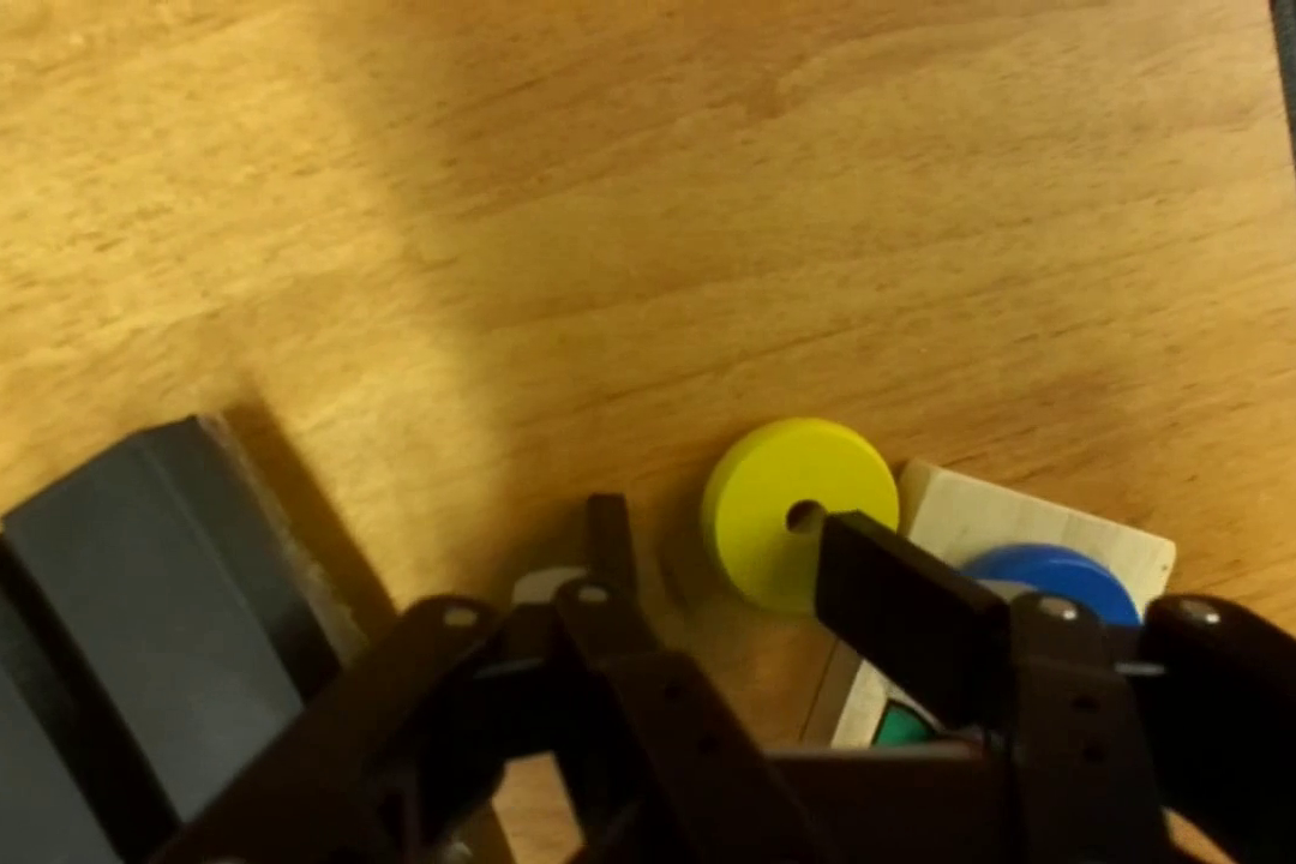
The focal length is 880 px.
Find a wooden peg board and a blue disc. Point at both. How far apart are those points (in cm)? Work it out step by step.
Wooden peg board: at (1001, 517), depth ≈ 16.1 cm
Blue disc: at (1055, 571), depth ≈ 15.2 cm
Difference in the image plane ≈ 1.0 cm
Depth difference = 16.1 - 15.2 = 0.9 cm
Total distance = √(difference in the image plane² + depth difference²) = √(1.0² + 0.9²) = 1.3 cm
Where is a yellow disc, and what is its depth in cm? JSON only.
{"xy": [761, 481], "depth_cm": 16.3}
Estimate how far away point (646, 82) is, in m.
0.158
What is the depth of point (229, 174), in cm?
15.5
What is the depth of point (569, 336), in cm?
16.5
